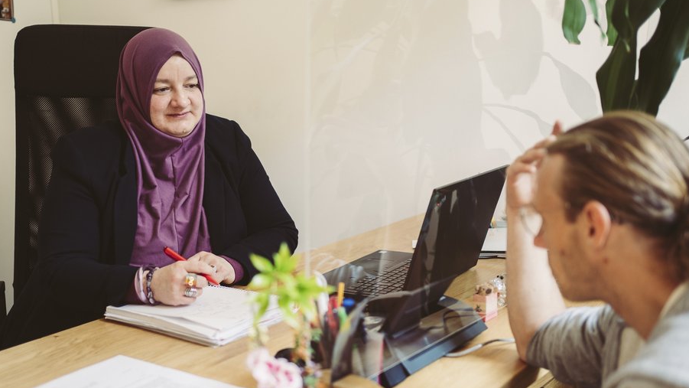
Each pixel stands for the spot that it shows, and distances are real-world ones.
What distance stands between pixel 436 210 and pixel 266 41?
135 centimetres

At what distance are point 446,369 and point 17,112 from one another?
1441mm

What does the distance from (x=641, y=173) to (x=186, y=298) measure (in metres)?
0.86

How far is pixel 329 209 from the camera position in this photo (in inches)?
56.9

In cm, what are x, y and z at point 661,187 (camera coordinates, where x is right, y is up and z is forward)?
(33, 1, 71)

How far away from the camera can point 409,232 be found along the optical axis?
5.31 ft

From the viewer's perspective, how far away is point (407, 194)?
1566 mm

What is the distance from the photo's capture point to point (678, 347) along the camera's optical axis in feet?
2.11

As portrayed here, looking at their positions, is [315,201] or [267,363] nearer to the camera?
[267,363]

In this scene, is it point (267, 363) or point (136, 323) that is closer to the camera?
point (267, 363)

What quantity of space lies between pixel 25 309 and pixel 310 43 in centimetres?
97

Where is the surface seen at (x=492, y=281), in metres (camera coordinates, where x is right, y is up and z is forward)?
(0.29, -0.17, 1.35)

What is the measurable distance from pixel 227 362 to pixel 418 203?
68 cm

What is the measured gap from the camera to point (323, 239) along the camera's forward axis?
1432mm

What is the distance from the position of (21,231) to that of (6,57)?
0.86 meters

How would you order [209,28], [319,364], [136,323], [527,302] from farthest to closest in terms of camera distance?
[209,28] > [136,323] > [527,302] > [319,364]

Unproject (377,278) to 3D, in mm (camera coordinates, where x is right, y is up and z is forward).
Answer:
(64, -166, 1330)

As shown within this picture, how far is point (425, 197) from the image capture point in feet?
5.12

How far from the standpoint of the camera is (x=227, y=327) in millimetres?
1159

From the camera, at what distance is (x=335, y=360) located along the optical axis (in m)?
0.83

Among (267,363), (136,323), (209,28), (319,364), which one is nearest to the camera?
(267,363)

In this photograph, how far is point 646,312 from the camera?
0.76 metres
